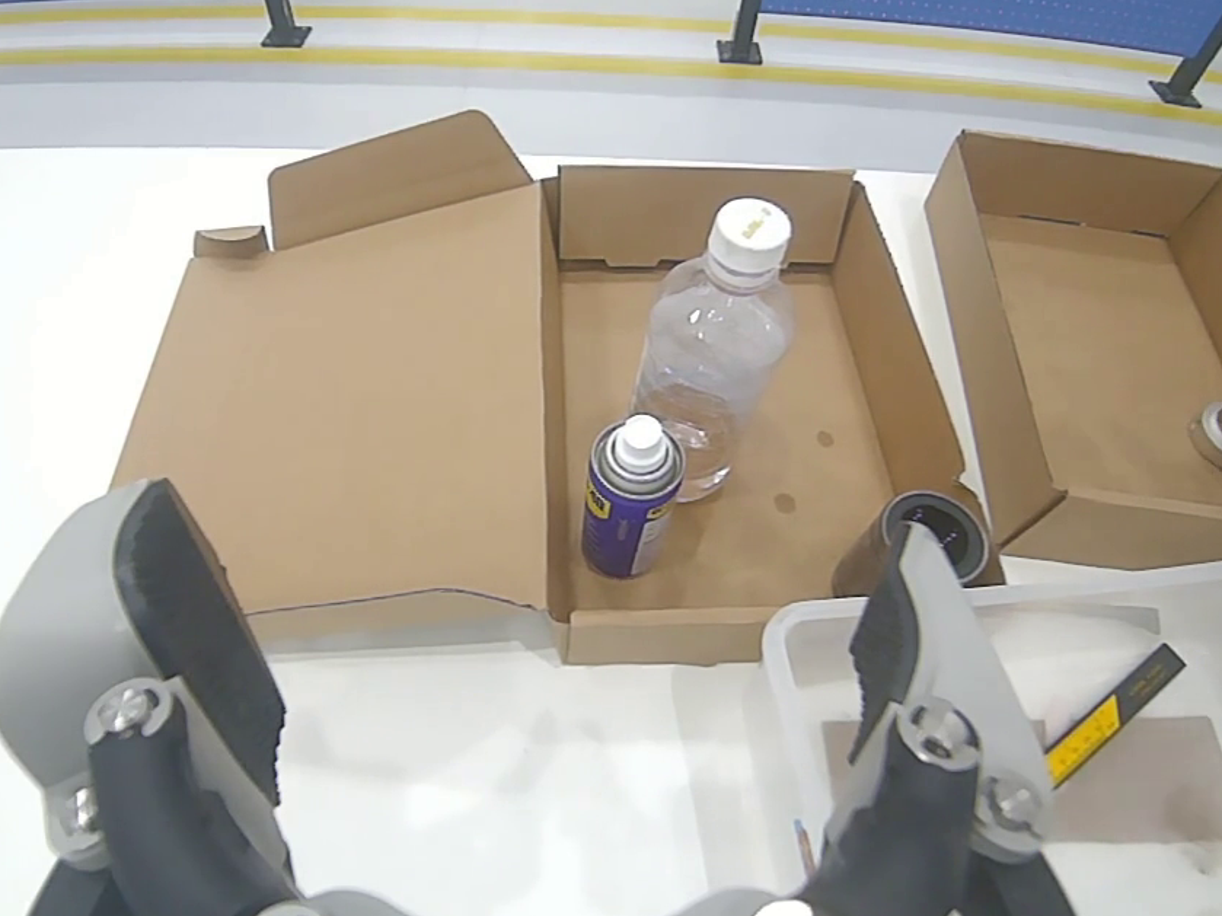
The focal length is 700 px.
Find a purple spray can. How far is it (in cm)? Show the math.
Position in the image: (624, 506)
Opposite edges: (587, 481), (670, 512)
Apparent span = sqrt((670 - 587)^2 + (512 - 481)^2) = 89 px
Real span ≈ 4.2 cm
Distance from the camera = focal length * real span / apparent span = 700 * 4.2 / 89 = 33.0 cm
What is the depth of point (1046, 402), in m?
0.458
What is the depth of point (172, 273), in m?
0.520
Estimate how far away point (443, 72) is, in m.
2.151
